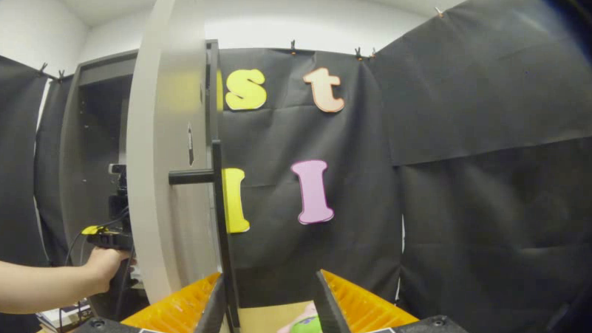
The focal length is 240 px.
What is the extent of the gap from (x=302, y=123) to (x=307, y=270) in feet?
2.490

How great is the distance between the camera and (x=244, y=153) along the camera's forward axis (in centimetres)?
101.5

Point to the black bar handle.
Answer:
(223, 260)

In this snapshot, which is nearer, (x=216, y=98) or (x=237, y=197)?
(x=216, y=98)

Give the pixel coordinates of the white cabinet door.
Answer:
[164,157]

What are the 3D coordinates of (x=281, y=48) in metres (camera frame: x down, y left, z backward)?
(-0.789, 0.059, -1.238)

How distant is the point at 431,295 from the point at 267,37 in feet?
5.908

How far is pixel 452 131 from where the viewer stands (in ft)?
2.593

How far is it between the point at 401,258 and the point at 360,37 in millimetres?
1539

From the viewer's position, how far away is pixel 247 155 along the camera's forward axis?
3.357 feet

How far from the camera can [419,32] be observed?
2.912ft

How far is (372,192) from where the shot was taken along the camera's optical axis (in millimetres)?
1068

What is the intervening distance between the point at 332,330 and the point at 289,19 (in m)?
1.784

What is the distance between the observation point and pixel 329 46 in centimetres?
129.6

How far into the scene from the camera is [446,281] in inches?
29.15

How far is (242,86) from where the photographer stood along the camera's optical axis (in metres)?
1.109

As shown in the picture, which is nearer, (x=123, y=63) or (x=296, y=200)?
(x=123, y=63)

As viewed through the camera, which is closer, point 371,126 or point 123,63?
point 123,63

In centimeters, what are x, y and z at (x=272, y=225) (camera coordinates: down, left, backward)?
(28.0, 9.6, -96.5)
